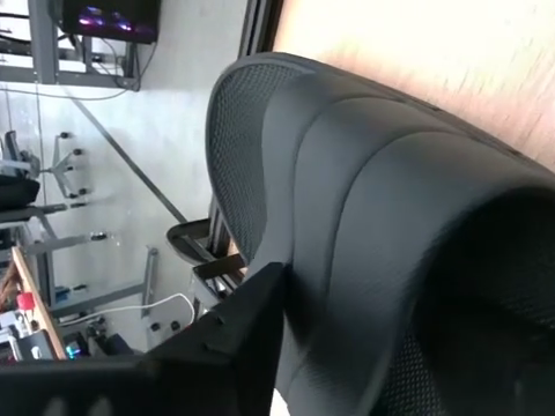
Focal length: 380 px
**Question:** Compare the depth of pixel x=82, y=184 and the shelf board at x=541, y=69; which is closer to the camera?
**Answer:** The shelf board at x=541, y=69.

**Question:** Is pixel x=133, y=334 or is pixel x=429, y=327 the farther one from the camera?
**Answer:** Pixel x=133, y=334.

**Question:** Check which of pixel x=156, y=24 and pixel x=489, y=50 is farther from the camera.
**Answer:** Pixel x=156, y=24.

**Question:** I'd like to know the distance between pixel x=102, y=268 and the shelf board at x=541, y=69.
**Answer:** About 4.00 m.

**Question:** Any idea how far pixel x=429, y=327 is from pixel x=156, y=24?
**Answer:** About 2.53 m.

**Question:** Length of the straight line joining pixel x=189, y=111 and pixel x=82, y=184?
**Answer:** About 2.10 m.

